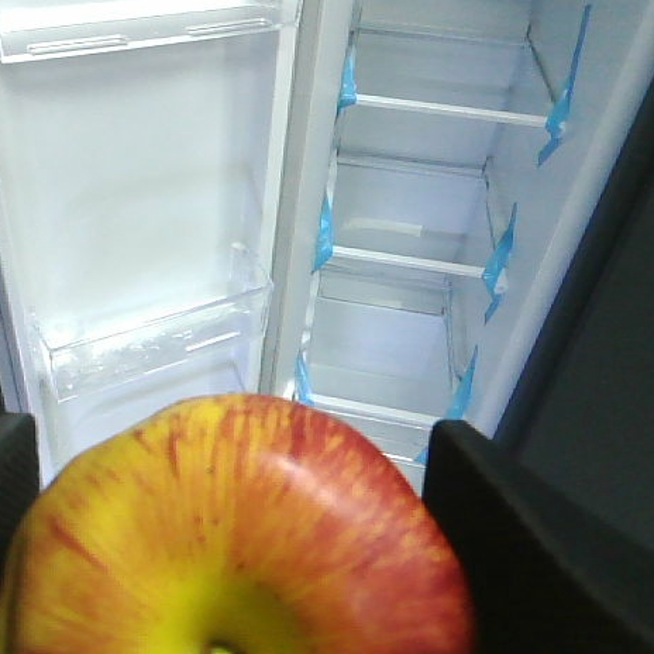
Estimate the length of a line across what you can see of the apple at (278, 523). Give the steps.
Real size: about 5.7 cm
Endpoints: (21, 523), (434, 523)
Apparent size = 434 - 21 = 413 px
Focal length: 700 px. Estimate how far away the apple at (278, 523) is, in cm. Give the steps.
Distance from the camera = focal length * real size / apparent size = 700 * 5.7 / 413 = 9.7 cm
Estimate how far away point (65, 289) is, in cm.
74.4
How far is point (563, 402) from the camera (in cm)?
91.5
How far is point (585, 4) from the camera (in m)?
0.910
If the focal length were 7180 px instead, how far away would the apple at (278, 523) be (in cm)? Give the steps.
Distance from the camera = focal length * real size / apparent size = 7180 * 5.7 / 413 = 99.1 cm
